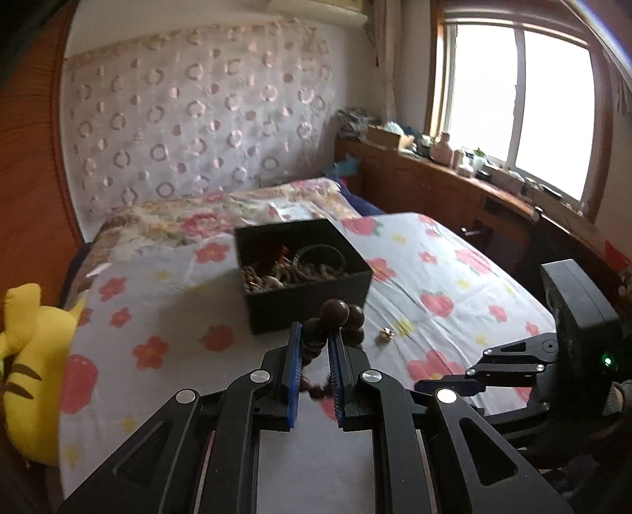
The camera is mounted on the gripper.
**Question:** Point (333, 144) is how far from the camera?
**Answer:** 6.9 ft

**Question:** Check if the patterned curtain at (190, 131) is closer to camera than the cluttered wooden shelf at (454, 174).
**Answer:** no

**Question:** Is the camera more than 0.41 ft away from the black open box at (302, 273)?
**Answer:** yes

**Question:** Less than 0.36 ft between the lens and point (322, 286)?
**Answer:** no

**Question:** In this picture, how far from the camera is point (398, 178)?
**Answer:** 5.2 ft

**Question:** Along the viewing direction, how far away is point (375, 278)?
**Answer:** 1.0 ft

**Question:** So how far away from us is point (424, 119) in this picture?
**Answer:** 5.3 ft

